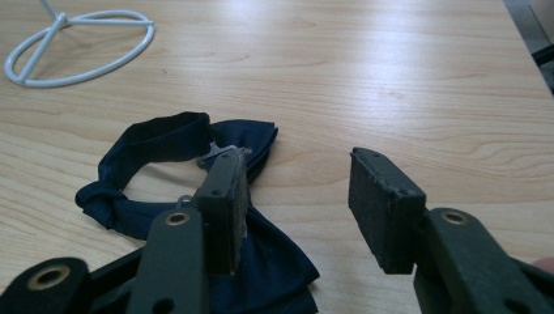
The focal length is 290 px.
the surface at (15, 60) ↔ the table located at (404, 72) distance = 35.0 cm.
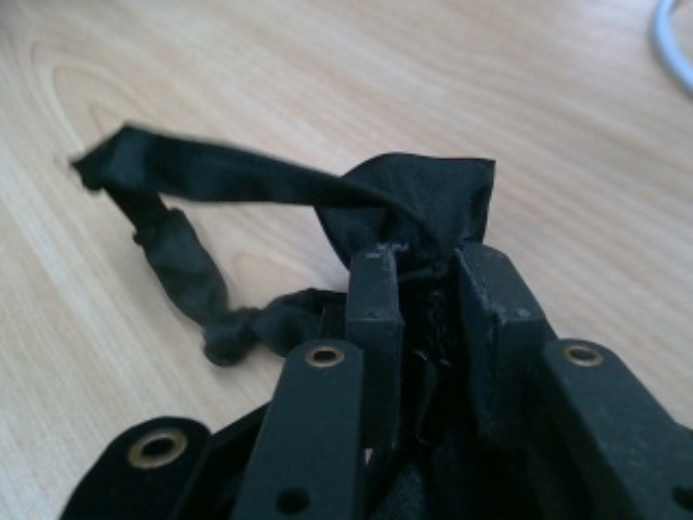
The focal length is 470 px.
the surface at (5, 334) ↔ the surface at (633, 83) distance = 22.5 cm.
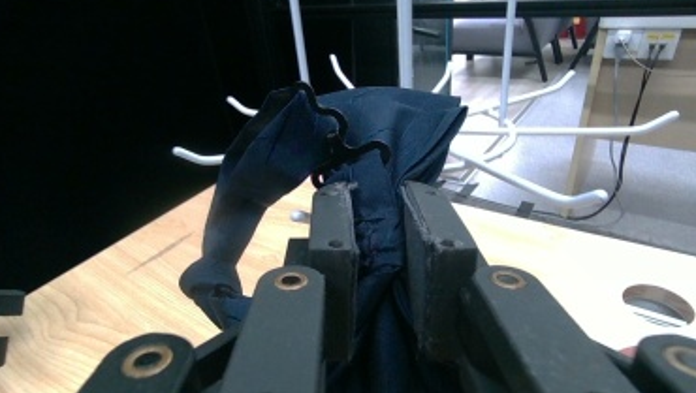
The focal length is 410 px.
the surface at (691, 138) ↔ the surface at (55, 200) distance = 173.4 cm.
